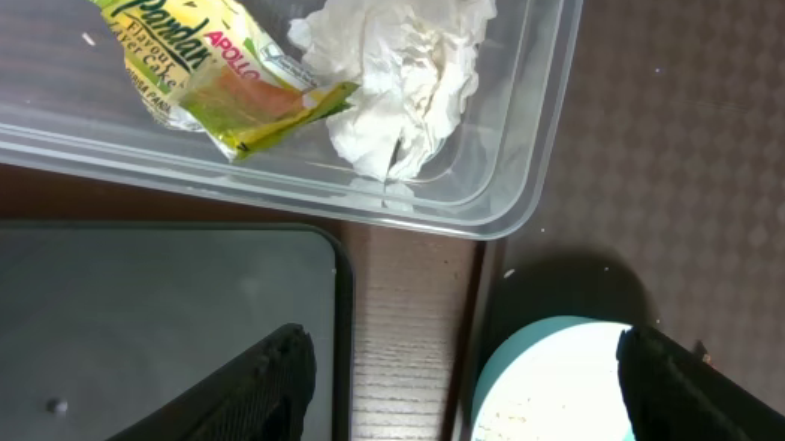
Forward distance along the tool axis, fingertips to the brown tray at pixel 745,171, in cm?
Answer:
About 19.8 cm.
what sideways move puts the gripper in line with the brown tray at pixel 745,171, in cm?
Answer:
17.3 cm right.
